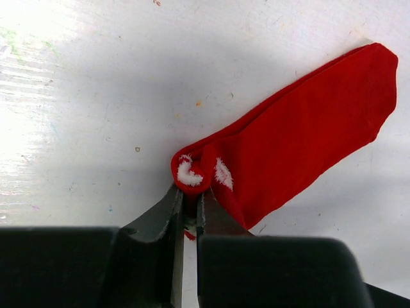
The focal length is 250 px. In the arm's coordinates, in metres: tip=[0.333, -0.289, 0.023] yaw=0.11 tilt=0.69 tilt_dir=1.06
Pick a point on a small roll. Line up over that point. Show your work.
Small roll: at (191, 171)
Where the gripper would land: (186, 177)
Error right in the image ≈ -0.005 m
Error up in the image ≈ 0.012 m
Image right, in the arm's axes = (cos(yaw), sin(yaw)) = (cos(0.11), sin(0.11)) = (0.994, 0.110)
Image up, in the arm's axes = (-sin(yaw), cos(yaw)) = (-0.110, 0.994)
Move = error right · image right + error up · image up = -0.005 · (0.994, 0.110) + 0.012 · (-0.110, 0.994) = (-0.006, 0.011) m
Target = tip + move = (0.333, -0.289) + (-0.006, 0.011) = (0.327, -0.278) m
Length of the move = √((-0.006)² + 0.011²) = 0.013 m
Lined up to begin with (within 0.02 m)? 0.013 < 0.02, so yes
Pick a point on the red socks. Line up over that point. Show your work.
Red socks: at (308, 135)
Where the gripper would land: (186, 177)
Error right in the image ≈ 0.089 m
Error up in the image ≈ 0.021 m
Image right, in the arm's axes = (cos(yaw), sin(yaw)) = (cos(0.11), sin(0.11)) = (0.994, 0.110)
Image up, in the arm's axes = (-sin(yaw), cos(yaw)) = (-0.110, 0.994)
Move = error right · image right + error up · image up = 0.089 · (0.994, 0.110) + 0.021 · (-0.110, 0.994) = (0.086, 0.031) m
Target = tip + move = (0.333, -0.289) + (0.086, 0.031) = (0.419, -0.258) m
Length of the move = √(0.086² + 0.031²) = 0.091 m
Lined up to begin with (within 0.02 m)? 0.091 ≥ 0.02, so no
